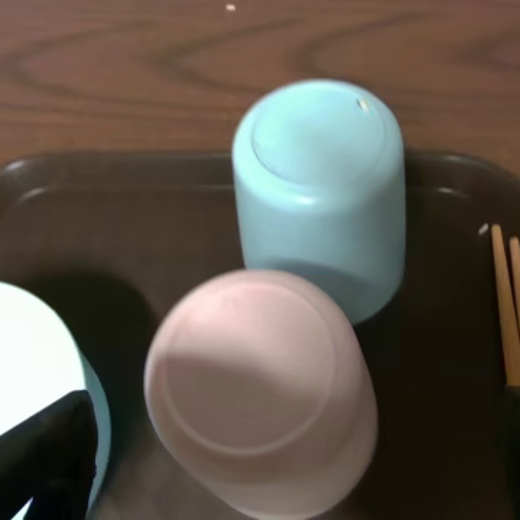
Say the move that gets the fingers lined up with the light-blue cup near (319, 146). Give it in centimetres. Round it.
right 1, up 4

How far forward along the tool axis does the black tray near (100, 228) sit relative to the gripper's fingertips? Give it in centimetres. Round it. Number only.
16

What's the forward offset of the light-blue cup near (319, 146) from the fingertips along the tool axis? Give it in centimetres. Round it. Number only.
8

Which way is the black tray near (100, 228), left or right of the gripper jaws?
left

In the approach direction, what's the distance between the fingertips and the pale pink cup near (262, 396)? Give it in centimetres. Round it. Number only.
2

